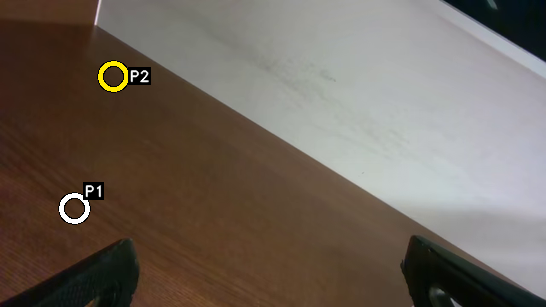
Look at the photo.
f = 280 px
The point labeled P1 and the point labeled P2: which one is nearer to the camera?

The point labeled P1.

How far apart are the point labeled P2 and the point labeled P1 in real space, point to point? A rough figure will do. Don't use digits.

Three hundred twenty-five millimetres.

